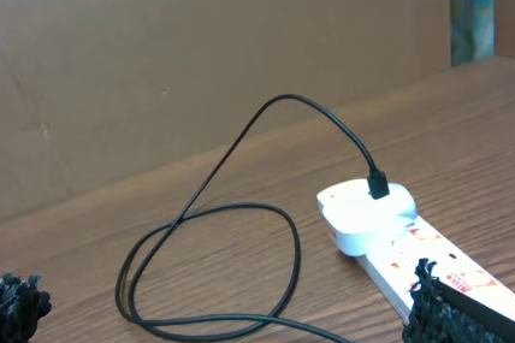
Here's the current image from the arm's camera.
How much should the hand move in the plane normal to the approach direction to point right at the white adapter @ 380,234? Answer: right 4.6 inches, then down 4.2 inches
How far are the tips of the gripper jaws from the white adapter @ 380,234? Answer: 9.3 inches
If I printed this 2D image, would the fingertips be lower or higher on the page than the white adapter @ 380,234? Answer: lower
